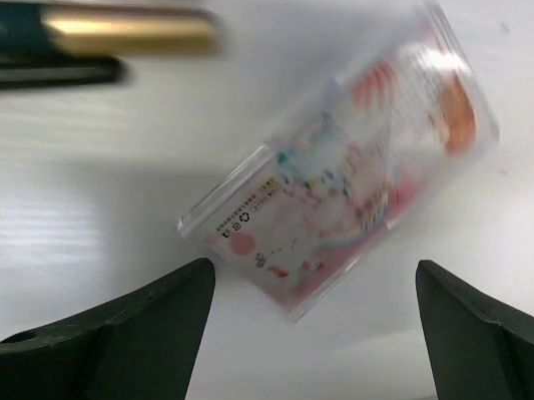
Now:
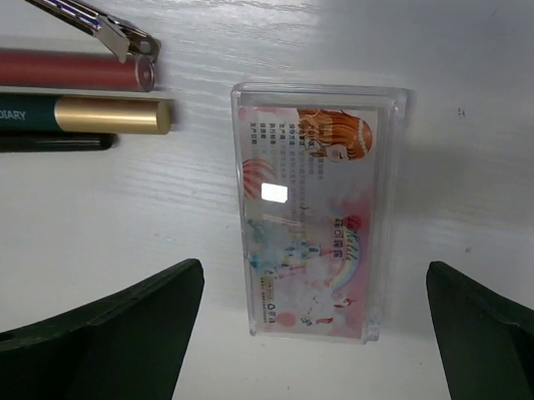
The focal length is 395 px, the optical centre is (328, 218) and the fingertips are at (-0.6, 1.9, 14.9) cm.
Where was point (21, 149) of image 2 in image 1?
out of view
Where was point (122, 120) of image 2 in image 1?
[152, 34]
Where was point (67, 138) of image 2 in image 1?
[62, 66]
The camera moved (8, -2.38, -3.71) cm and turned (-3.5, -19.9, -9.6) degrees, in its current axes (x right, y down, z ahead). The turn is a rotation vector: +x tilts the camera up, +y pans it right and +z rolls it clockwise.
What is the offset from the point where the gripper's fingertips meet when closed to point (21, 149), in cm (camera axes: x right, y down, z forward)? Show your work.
In image 1: out of view, so can't triangulate
Depth ≈ 15.9 cm
Right of the camera ≈ -12.6 cm
Down from the camera ≈ -2.8 cm
Offset = (right, down, depth) − fingertips = (-12.6, -2.8, 15.9) − (-0.6, 1.9, 14.9) = (-12.0, -4.7, 1.0) cm
If I closed now, would that point be between the fingertips? no
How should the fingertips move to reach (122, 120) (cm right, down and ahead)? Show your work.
In image 1: (152, 34)
Lens distortion: small
With the camera's turn undone = (152, 34) rotated by (3.5, 19.9, 9.6) degrees = (329, 4)
Parallax in x = 329 − 122 = 207 px
Pixels from centre = 329 − 328 = 1 px
Depth = (focal length × move right − pixels from centre × move ahead) ÷ parallax = (395 × 8 − 1 × (-3.71)) ÷ 207 = (3160 − (-3.71)) ÷ 207 = 3163.71 ÷ 207 = 15.3 cm
Right of the camera = (x − centre x) × depth ÷ focal length = (122 − 328) × 15.3 ÷ 395 = -8.0 cm
Down from the camera = (y − centre y) × depth ÷ focal length = (120 − 218) × 15.3 ÷ 395 = -3.8 cm
Offset = (right, down, depth) − fingertips = (-8.0, -3.8, 15.3) − (-0.6, 1.9, 14.9) = (-7.4, -5.7, 0.4) cm
If I closed now, would that point be between the fingertips? no
